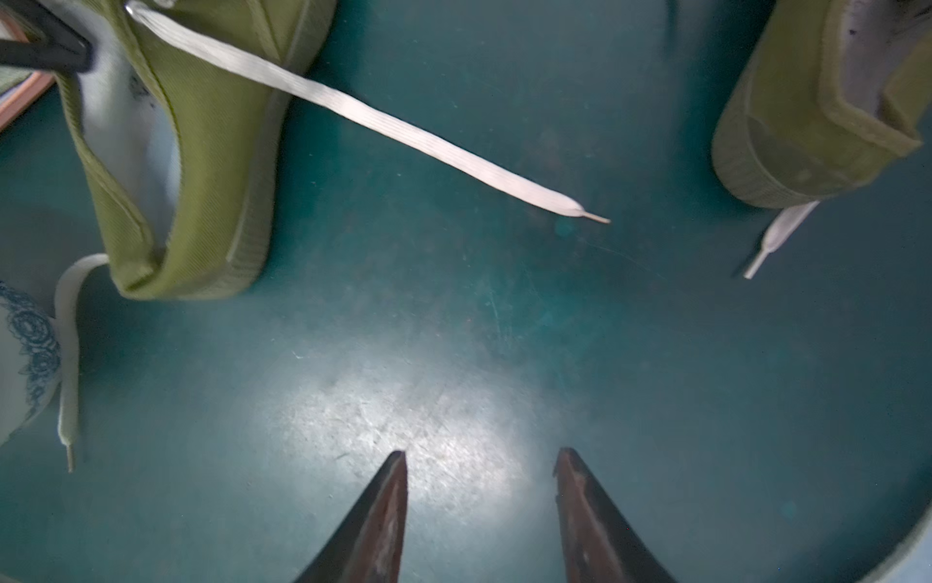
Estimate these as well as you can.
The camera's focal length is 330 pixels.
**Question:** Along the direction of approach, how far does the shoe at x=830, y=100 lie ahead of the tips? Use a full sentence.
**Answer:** In the pointing direction, the distance still to close between the jaws and the shoe at x=830, y=100 is 0.094 m.

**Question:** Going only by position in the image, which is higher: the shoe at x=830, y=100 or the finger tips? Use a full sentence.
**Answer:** In the image, the shoe at x=830, y=100 appears higher than the finger tips.

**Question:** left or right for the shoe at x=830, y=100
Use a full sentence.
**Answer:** Relative to the end effector, the shoe at x=830, y=100 falls on the right.

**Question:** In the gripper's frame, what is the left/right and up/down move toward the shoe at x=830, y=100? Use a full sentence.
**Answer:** In gripper coordinates, pointing the fingers straight at the shoe at x=830, y=100 calls for a shift of 0.145 m to the right and 0.093 m up.

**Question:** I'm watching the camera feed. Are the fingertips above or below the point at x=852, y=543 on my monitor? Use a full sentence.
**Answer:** In the camera image, the fingertips are above the point at x=852, y=543.

